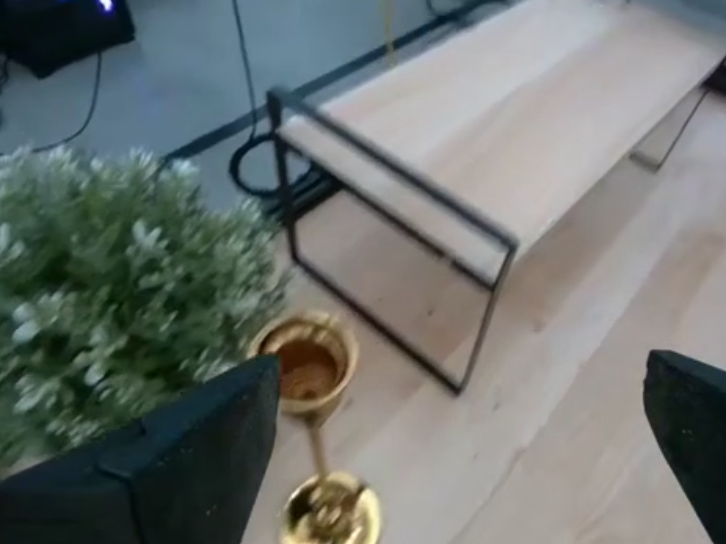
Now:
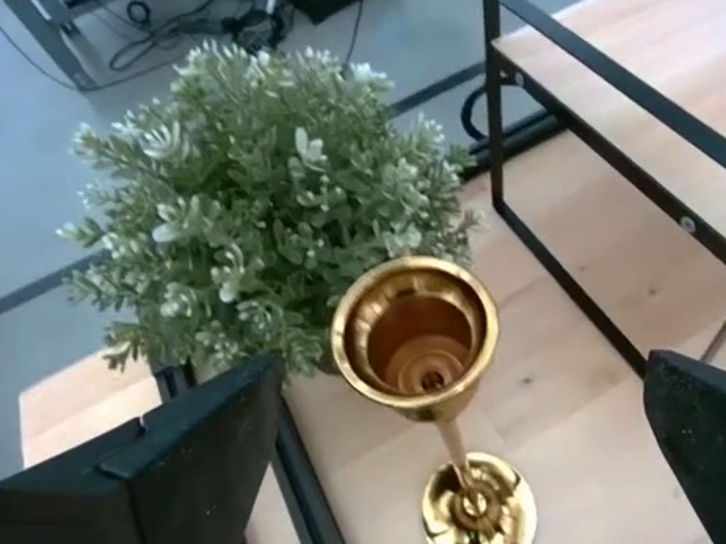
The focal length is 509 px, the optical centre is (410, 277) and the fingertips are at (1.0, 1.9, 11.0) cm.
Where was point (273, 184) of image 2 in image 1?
[115, 272]
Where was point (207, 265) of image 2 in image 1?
[55, 355]
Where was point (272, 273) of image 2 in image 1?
[123, 351]
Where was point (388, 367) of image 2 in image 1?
[281, 389]
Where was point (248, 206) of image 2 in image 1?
[96, 294]
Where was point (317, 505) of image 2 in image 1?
out of view
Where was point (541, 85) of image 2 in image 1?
[324, 164]
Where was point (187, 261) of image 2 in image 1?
[32, 355]
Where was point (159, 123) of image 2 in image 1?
out of view
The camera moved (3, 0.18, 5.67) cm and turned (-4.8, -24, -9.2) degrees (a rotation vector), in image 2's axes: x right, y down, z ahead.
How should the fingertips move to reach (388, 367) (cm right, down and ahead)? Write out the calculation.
In image 1: (281, 389)
Lens distortion: small
Without the rotation = (281, 389) rotated by (4.8, 24, 9.2) degrees = (485, 338)
Shift in x = 485 - 388 = 97 px
Pixels from centre = 485 - 410 = 75 px
Depth = (focal length * move right - pixels from centre * move ahead) / shift = (509 * 3 - 75 * 5.67) / 97 = (1527 - 425.25) / 97 = 1101.75 / 97 = 11.4 cm
Right of the camera = (x - centre x) * depth / focal length = (388 - 410) * 11.4 / 509 = -0.5 cm
Down from the camera = (y - centre y) * depth / focal length = (367 - 277) * 11.4 / 509 = 2.0 cm
Offset = (right, down, depth) - fingertips = (-0.5, 2.0, 11.4) - (1.0, 1.9, 11.0) = (-1.5, 0.1, 0.4) cm
Between the fingers? yes
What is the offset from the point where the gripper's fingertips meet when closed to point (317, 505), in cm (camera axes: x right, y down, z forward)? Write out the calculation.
In image 1: out of view, so can't triangulate
Estimated depth ~ 30.5 cm
Right of the camera = (x - centre x) * depth / focal length = (317 - 410) * 30.5 / 509 = -5.6 cm
Down from the camera = (y - centre y) * depth / focal length = (505 - 277) * 30.5 / 509 = 13.7 cm
Offset = (right, down, depth) - fingertips = (-5.6, 13.7, 30.5) - (1.0, 1.9, 11.0) = (-6.6, 11.8, 19.5) cm
Between the fingers? no
